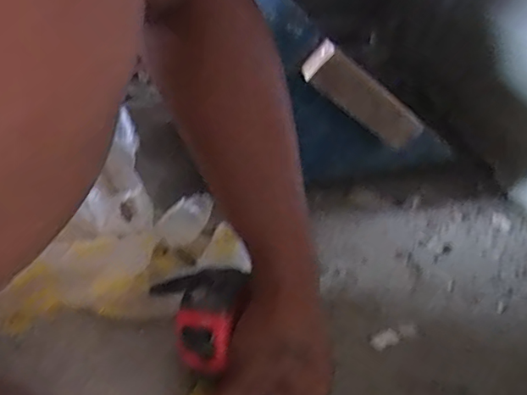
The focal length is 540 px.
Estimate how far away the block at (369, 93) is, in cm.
52.3
